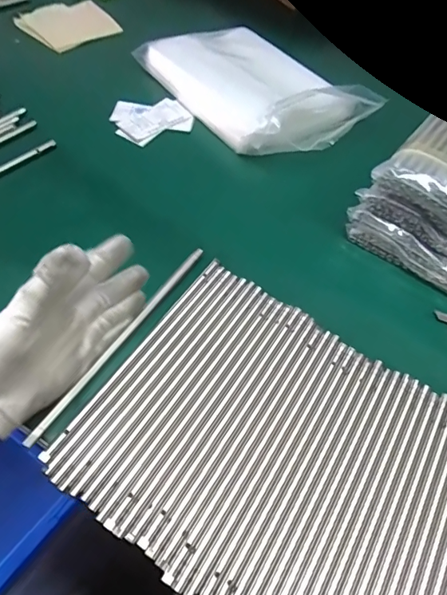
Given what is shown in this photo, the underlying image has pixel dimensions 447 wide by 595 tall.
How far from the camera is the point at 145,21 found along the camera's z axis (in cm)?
71.1

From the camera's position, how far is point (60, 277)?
29.1 centimetres

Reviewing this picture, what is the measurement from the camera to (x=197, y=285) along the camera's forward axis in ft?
1.380

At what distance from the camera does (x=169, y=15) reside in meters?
0.745

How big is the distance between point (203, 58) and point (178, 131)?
4.26 inches

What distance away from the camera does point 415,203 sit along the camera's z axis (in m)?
0.412

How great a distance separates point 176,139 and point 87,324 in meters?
0.290

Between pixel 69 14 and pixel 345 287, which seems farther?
pixel 69 14

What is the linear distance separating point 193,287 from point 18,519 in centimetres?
79.0

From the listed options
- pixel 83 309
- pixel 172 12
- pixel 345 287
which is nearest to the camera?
pixel 83 309

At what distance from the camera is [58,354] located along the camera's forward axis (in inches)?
13.04

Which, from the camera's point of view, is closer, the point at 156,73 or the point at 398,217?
the point at 398,217

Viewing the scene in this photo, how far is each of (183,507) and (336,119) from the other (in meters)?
0.469

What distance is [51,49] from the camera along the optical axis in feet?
2.078

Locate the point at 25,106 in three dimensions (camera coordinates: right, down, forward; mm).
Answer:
(-233, -226, 554)

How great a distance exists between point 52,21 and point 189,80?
0.795 ft

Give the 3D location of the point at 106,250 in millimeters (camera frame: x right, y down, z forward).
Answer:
(-86, -34, 343)

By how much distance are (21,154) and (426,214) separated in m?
0.419

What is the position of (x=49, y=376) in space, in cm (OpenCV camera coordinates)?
(-12.2, 5.5, 32.9)

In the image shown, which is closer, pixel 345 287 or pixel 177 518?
pixel 177 518

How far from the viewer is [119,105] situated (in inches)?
22.40

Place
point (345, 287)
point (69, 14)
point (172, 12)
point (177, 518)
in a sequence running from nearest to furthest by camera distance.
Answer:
point (177, 518) < point (345, 287) < point (69, 14) < point (172, 12)

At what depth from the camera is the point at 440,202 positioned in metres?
0.389
